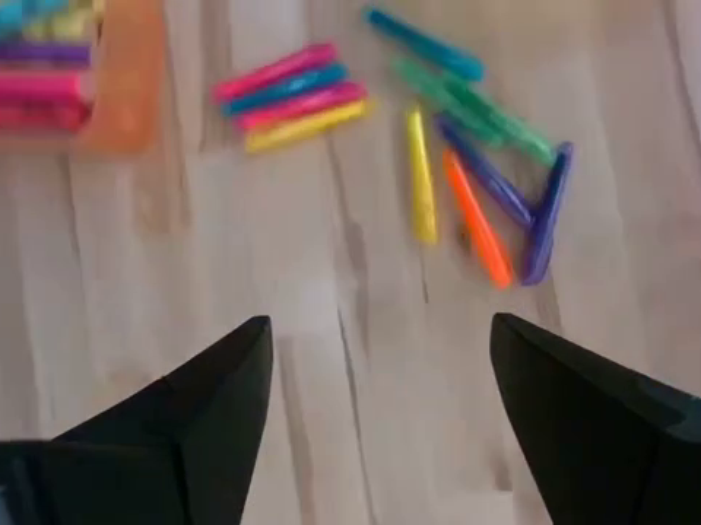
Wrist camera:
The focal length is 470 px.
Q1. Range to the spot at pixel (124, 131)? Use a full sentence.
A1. The range from the camera to the spot at pixel (124, 131) is 29.3 centimeters.

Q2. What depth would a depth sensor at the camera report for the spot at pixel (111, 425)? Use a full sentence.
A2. Relative to the camera, the spot at pixel (111, 425) sits at a depth of 6.0 centimeters.

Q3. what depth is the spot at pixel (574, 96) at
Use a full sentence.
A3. From the look of it, the spot at pixel (574, 96) is 28.6 centimeters from the camera.

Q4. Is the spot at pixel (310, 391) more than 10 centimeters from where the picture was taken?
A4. yes

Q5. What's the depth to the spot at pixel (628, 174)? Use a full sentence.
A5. The distance from the camera to the spot at pixel (628, 174) is 28.0 centimeters.

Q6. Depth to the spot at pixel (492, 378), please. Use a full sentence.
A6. The spot at pixel (492, 378) sits 28.6 centimeters from the camera.

